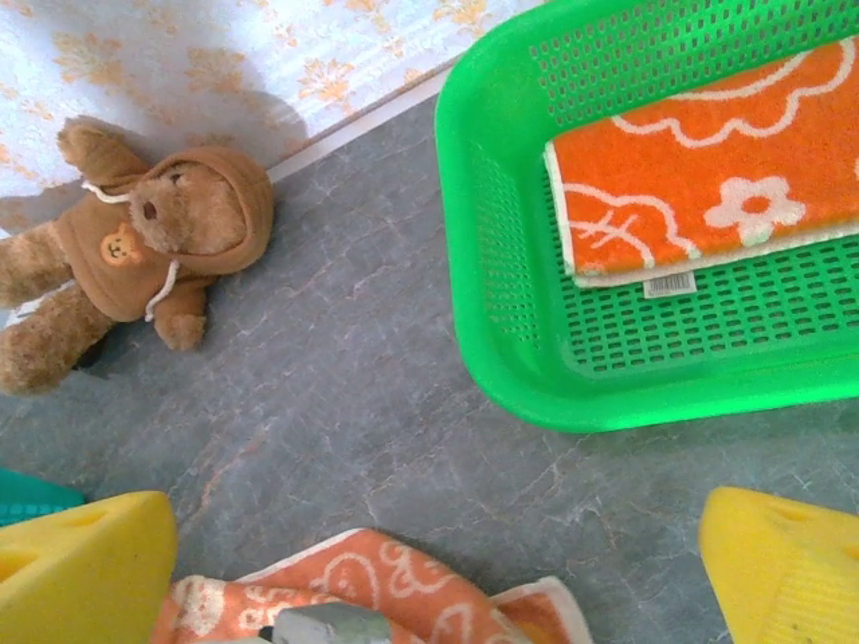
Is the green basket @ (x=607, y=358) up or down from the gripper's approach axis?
down
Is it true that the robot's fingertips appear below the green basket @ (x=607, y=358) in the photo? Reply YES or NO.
YES
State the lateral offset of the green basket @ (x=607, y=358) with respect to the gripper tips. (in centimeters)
right: 11.1 cm
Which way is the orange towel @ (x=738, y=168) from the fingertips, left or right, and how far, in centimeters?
right: 18.9 cm
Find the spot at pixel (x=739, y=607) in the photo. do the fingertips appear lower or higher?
higher
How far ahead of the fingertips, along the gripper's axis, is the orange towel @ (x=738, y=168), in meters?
0.263 m
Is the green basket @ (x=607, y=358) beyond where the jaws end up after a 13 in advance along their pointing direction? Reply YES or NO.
NO
